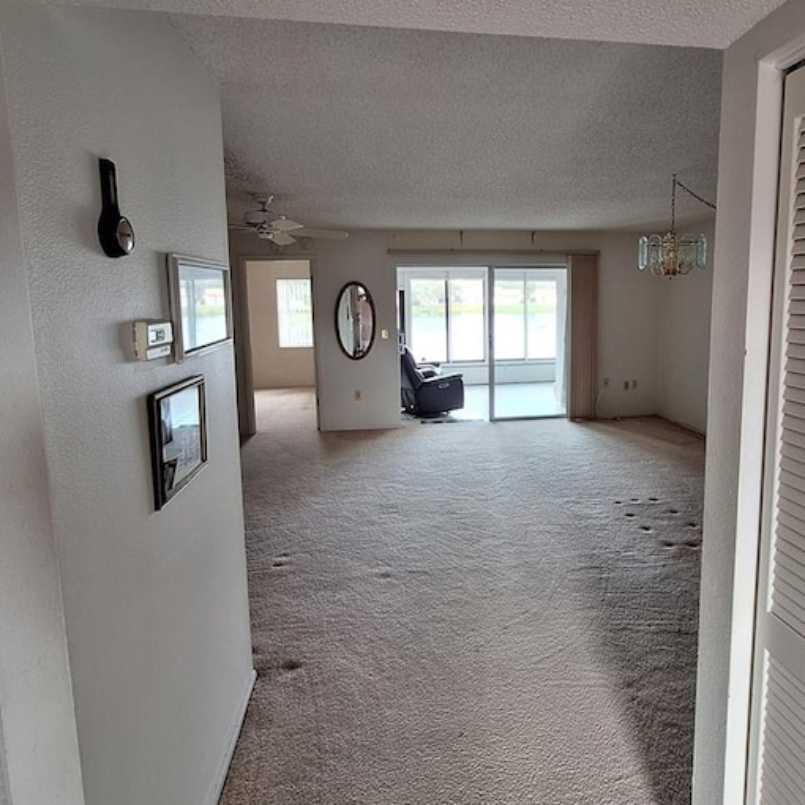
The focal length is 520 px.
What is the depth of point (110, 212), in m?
1.082
